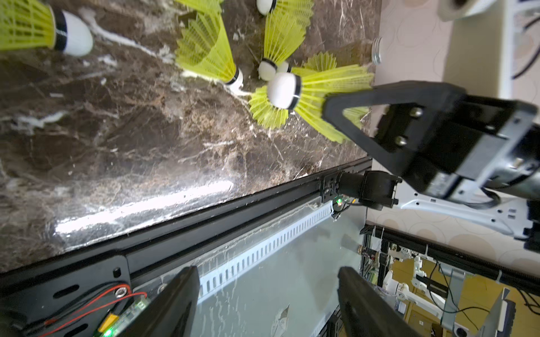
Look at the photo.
What's the left/right, up/down, in/out move that gets the jaws onto the outlying shuttlecock located at (283, 31)?
A. 24 mm right; 130 mm down; 256 mm forward B. 24 mm left; 130 mm down; 256 mm forward C. 24 mm left; 130 mm up; 256 mm forward D. 24 mm right; 130 mm up; 256 mm forward
-> D. 24 mm right; 130 mm up; 256 mm forward
